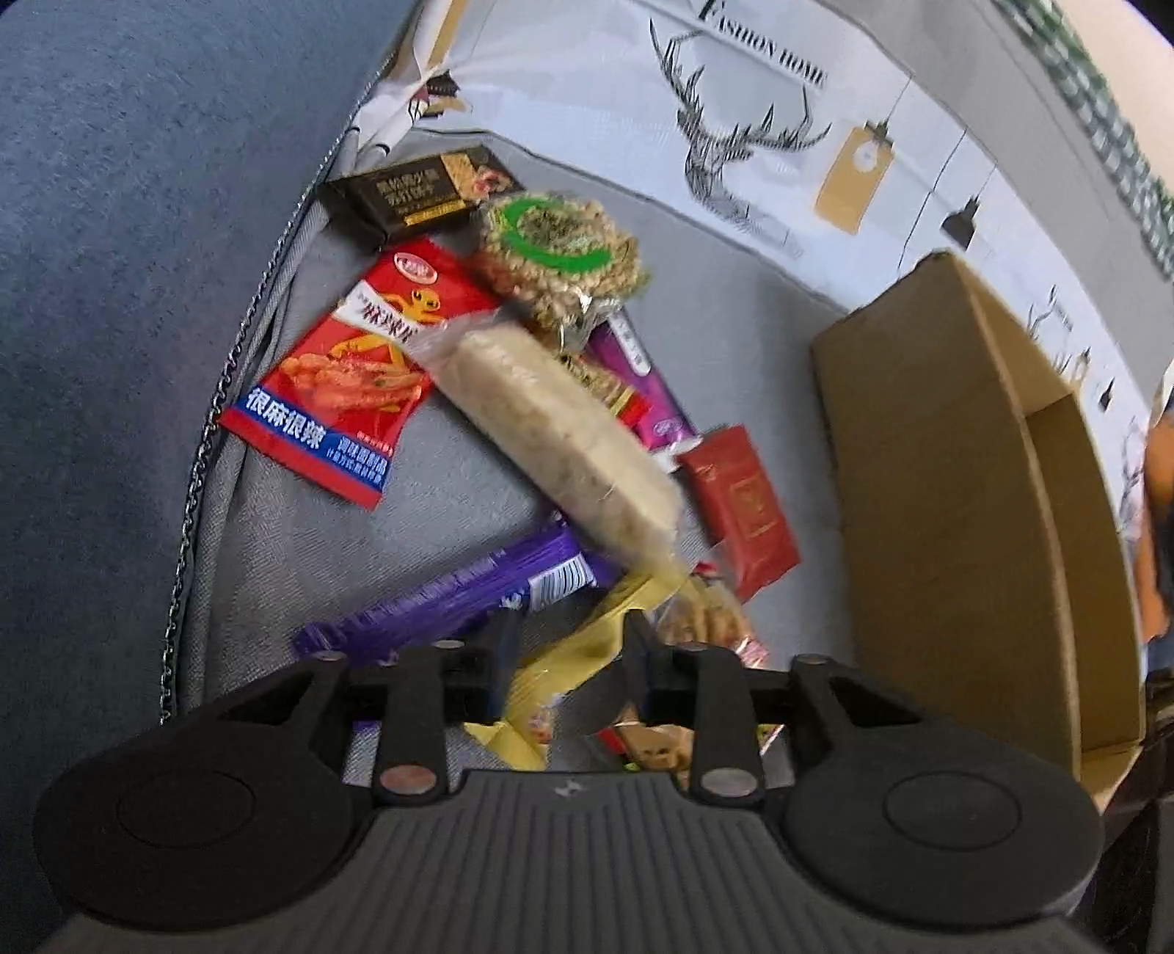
Give three numbers, x, y, z, in cm: the position of the round green-labelled cake relative to the camera, with axes x forward, y left, z up.
(23.2, 0.4, 10.8)

Please state where the red chilli packet is relative to the camera as three numbers (x, y, z) in cm, using axes x forward, y left, z up.
(19.3, 8.3, 4.4)

Where would the small red sachet be in the camera's coordinate system (x forward, y left, z up)? Give x, y, z in cm.
(25.4, -8.2, -0.8)

